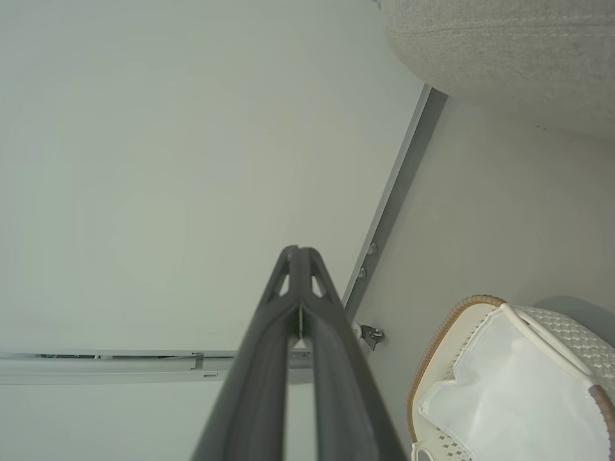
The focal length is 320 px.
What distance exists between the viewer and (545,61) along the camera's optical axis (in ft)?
0.649

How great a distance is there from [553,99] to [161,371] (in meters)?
1.039

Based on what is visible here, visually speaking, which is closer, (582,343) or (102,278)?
(582,343)

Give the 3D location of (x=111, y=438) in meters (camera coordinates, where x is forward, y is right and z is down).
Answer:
(0.686, -0.470, 0.497)

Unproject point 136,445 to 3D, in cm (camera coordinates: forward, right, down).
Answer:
(69.4, -41.1, 51.7)

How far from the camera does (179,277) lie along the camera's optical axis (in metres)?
0.813

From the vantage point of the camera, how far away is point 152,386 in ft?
2.589

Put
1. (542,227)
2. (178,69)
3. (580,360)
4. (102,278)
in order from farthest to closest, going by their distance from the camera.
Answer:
(102,278) → (178,69) → (542,227) → (580,360)

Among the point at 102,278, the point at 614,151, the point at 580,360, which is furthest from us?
the point at 102,278

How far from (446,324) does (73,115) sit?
736 millimetres

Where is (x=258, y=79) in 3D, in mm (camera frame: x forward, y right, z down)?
(627, -95, -291)

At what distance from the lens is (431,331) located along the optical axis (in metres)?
0.710

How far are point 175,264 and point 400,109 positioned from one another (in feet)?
2.107

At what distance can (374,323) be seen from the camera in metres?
0.949

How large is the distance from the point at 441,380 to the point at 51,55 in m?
0.849

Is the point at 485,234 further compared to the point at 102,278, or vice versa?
the point at 102,278

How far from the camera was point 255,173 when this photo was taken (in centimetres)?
71.9

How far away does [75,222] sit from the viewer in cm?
67.2

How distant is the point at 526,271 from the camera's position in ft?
1.701

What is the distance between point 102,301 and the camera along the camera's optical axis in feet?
2.599

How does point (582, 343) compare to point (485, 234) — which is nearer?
point (582, 343)

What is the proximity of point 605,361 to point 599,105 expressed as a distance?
0.265m

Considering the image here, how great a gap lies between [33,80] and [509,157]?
0.847 m
